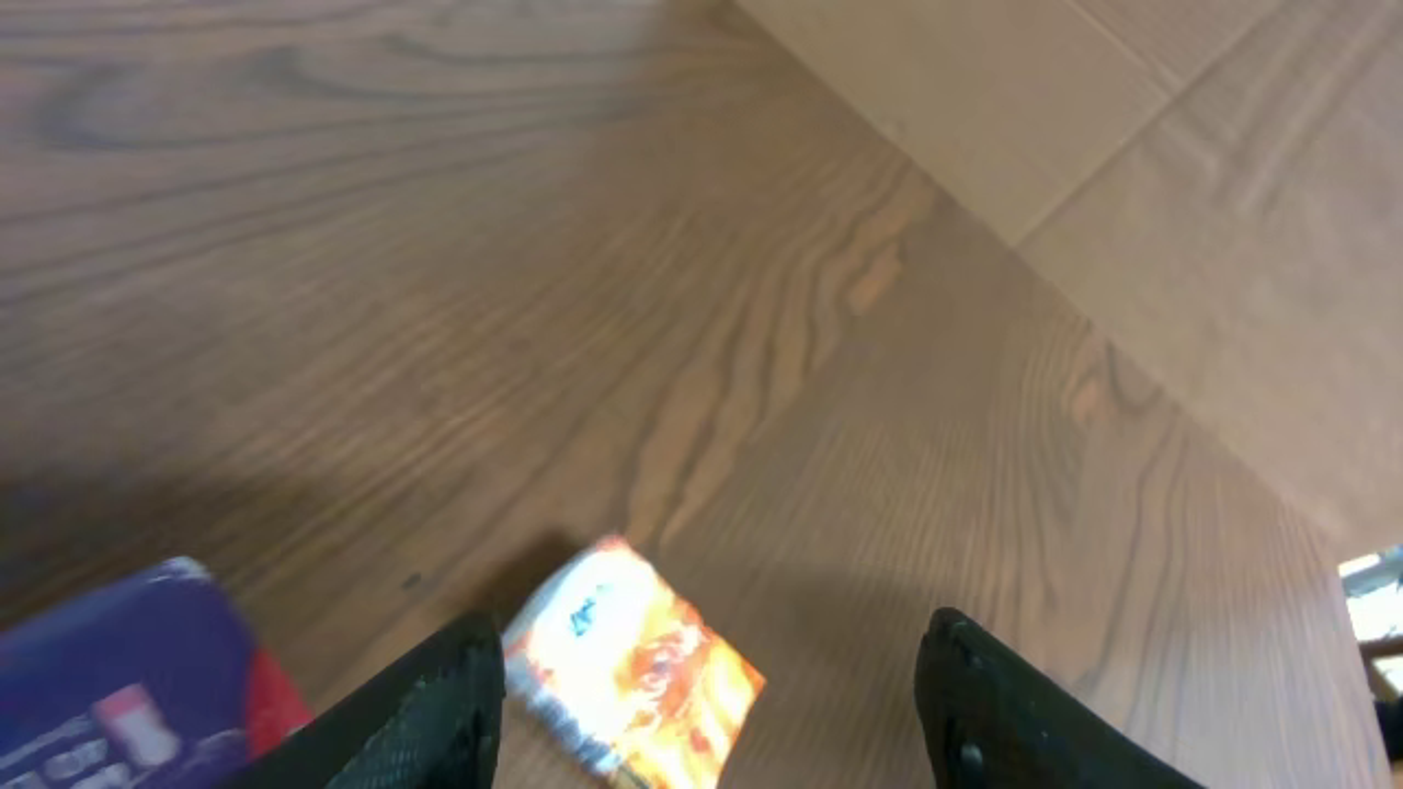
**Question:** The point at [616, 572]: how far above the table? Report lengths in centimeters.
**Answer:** 3.3cm

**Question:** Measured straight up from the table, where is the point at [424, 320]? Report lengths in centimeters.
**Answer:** 0.0cm

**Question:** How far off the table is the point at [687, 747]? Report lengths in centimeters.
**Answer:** 3.1cm

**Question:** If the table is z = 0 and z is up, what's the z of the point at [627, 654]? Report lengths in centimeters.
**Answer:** 3.2cm

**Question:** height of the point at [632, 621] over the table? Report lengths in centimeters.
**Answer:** 3.3cm

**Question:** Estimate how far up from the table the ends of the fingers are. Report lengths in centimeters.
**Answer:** 14.3cm

